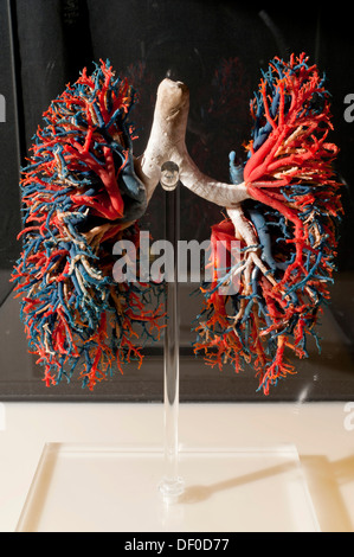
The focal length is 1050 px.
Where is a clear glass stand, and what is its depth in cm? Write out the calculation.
Pixel: (168, 472)
Endpoints: (33, 479), (301, 469)
Size in pixels = √((301 - 33)² + (479 - 469)²) = 268 px
True size ≈ 22.1 cm
Depth = focal length × true size / size in pixels = 1050 × 22.1 / 268 = 86.6 cm
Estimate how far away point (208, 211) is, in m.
0.98
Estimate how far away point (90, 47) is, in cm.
92.1
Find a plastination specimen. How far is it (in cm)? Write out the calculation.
Pixel: (118, 196)
Endpoints: (19, 262), (336, 191)
Size in pixels = √((336 - 19)² + (262 - 191)²) = 325 px
True size ≈ 24.5 cm
Depth = focal length × true size / size in pixels = 1050 × 24.5 / 325 = 79.2 cm
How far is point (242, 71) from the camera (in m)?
0.93
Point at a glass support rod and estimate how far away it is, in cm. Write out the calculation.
Pixel: (172, 347)
Endpoints: (169, 501), (177, 172)
Size in pixels = √((177 - 169)² + (501 - 172)²) = 329 px
True size ≈ 26.6 cm
Depth = focal length × true size / size in pixels = 1050 × 26.6 / 329 = 84.9 cm
